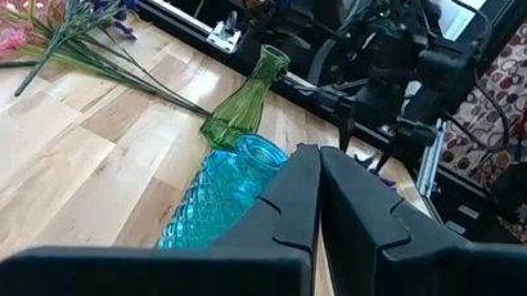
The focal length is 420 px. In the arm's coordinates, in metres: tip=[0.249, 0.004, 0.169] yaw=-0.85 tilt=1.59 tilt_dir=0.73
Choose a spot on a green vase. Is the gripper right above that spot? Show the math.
Green vase: at (234, 121)
Where the gripper would land: below the picture
Offset right in the picture ≈ 0.004 m
Offset up in the picture ≈ 0.348 m
Picture right, in the arm's axes = (cos(yaw), sin(yaw)) = (cos(-0.85), sin(-0.85)) = (0.660, -0.751)
Picture up, in the arm's axes = (-sin(yaw), cos(yaw)) = (0.751, 0.660)
Move = offset right * picture right + offset up * picture up = 0.004 * (0.660, -0.751) + 0.348 * (0.751, 0.660) = (0.264, 0.227) m
Target = tip + move = (0.249, 0.004) + (0.264, 0.227) = (0.513, 0.231) m
Length of the move = sqrt(0.264^2 + 0.227^2) = 0.348 m
Lined up (within 0.02 m)? 0.348 >= 0.02, so no
